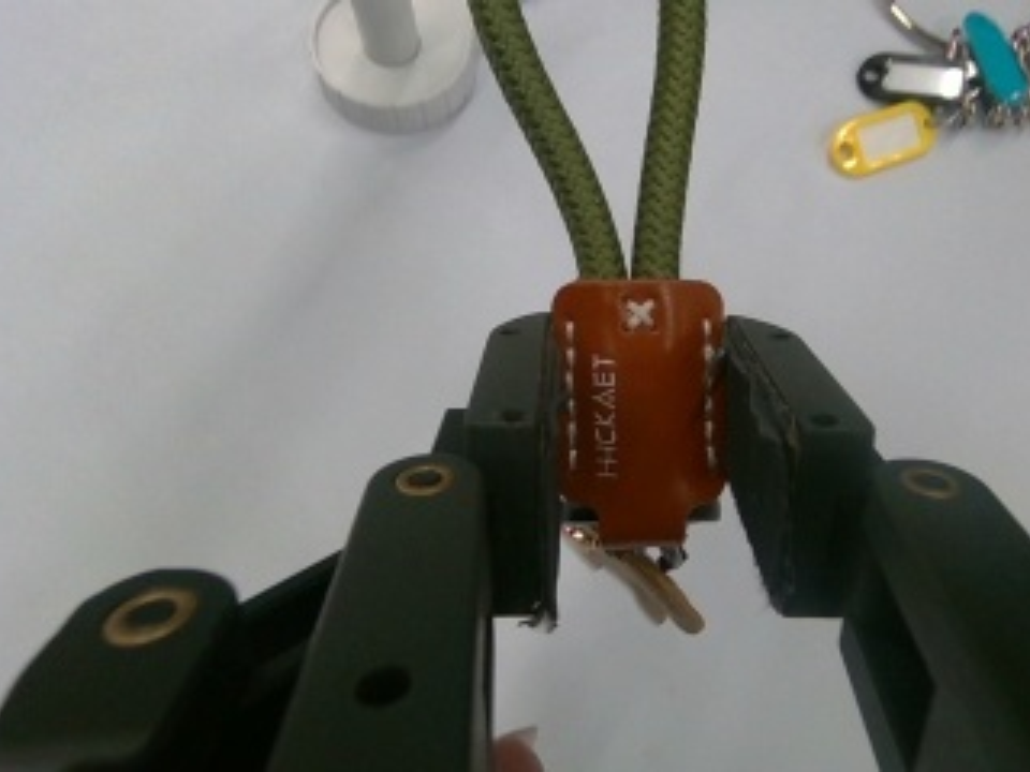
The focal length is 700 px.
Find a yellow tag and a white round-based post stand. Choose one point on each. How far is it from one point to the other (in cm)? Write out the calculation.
Yellow tag: pixel (886, 136), depth ≈ 27.5 cm
White round-based post stand: pixel (394, 46), depth ≈ 24.5 cm
Gap across the image ≈ 18.7 cm
Depth gap = 27.5 - 24.5 = 3.0 cm
Total distance = sqrt(gap across the image^2 + depth gap^2) = sqrt(18.7^2 + 3.0^2) = 18.9 cm
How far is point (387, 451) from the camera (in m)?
0.231
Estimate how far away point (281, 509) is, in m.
0.224
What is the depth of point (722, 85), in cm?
27.8
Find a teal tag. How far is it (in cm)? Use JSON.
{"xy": [989, 49], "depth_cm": 27.7}
